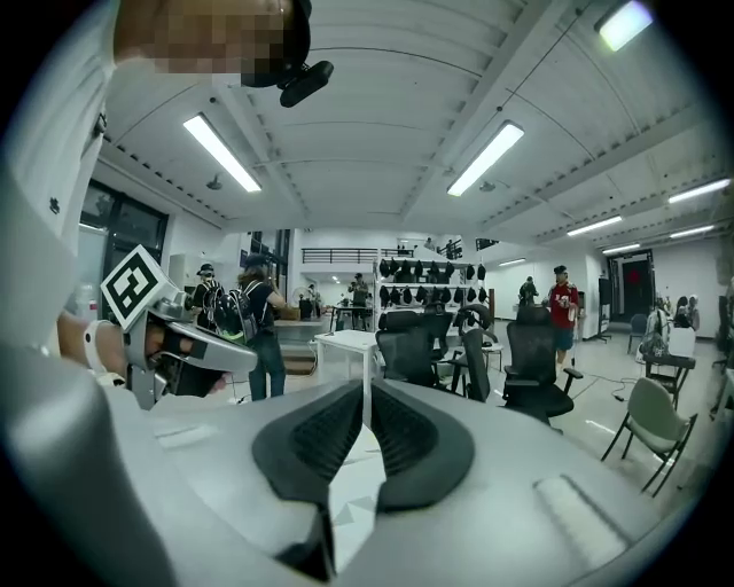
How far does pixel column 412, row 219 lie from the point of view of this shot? 3.407 m.
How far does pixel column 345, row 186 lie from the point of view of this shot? 2.396 m.
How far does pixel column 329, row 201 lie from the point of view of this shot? 2.808 m.
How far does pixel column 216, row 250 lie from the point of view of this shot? 2.847 m.
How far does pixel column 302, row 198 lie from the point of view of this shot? 2.674 m.
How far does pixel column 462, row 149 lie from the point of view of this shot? 1.500 m.
